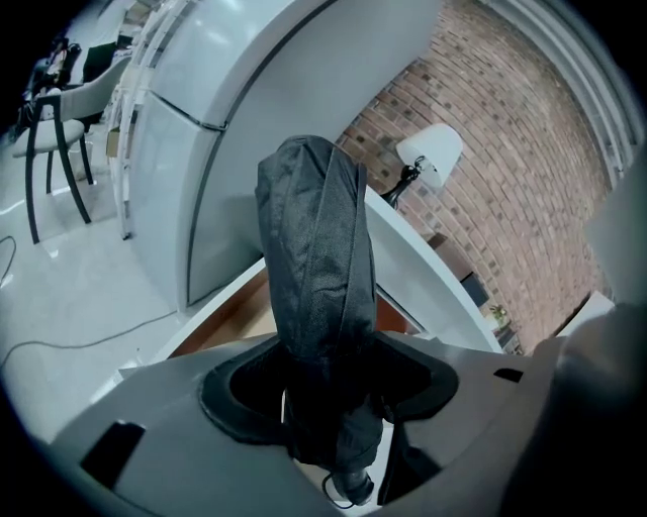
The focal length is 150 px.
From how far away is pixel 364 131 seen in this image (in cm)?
55.2

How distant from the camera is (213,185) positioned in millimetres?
267

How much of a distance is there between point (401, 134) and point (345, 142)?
0.827 feet

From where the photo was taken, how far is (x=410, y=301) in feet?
0.71

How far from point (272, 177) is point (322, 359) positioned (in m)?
0.09

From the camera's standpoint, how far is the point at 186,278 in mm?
385

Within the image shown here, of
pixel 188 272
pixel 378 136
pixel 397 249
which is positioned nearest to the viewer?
pixel 397 249

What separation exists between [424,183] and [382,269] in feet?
1.96

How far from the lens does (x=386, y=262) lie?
8.05 inches

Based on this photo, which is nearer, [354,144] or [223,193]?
[223,193]

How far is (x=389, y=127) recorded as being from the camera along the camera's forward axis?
51.5cm

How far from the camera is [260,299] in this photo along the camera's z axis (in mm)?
269

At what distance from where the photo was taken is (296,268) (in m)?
0.06

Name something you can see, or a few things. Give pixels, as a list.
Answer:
- umbrella (318, 266)

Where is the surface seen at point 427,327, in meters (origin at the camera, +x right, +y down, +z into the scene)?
(0.174, 0.121, 0.223)

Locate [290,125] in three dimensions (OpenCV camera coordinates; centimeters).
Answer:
(-8.8, -32.8, 30.3)

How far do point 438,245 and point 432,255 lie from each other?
53.2 cm

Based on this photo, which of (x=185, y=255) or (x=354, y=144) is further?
(x=354, y=144)
